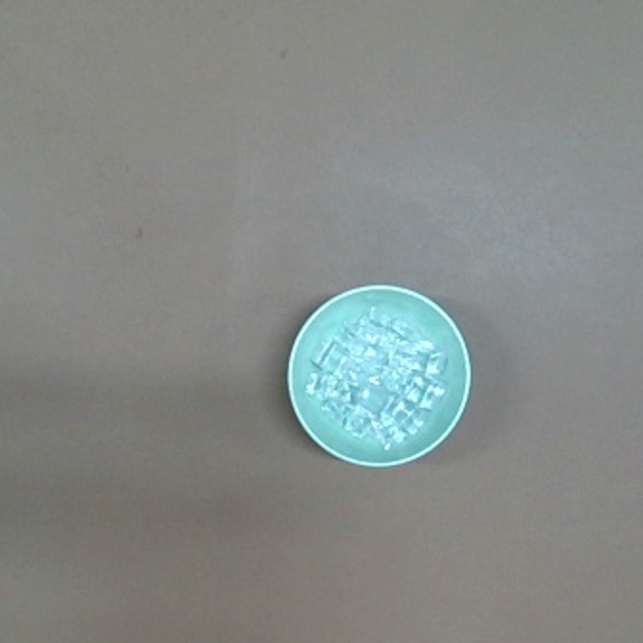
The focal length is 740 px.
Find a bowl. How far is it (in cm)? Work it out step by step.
Location: (381, 374)
Opposite edges: (288, 376), (471, 376)
Size in pixels = 471 − 288 = 183 px
Real size ≈ 14.0 cm
Distance from the camera = focal length × real size / size in pixels = 740 × 14.0 / 183 = 56.6 cm
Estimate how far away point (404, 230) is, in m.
0.586
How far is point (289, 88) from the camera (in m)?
0.569
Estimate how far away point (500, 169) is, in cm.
57.7
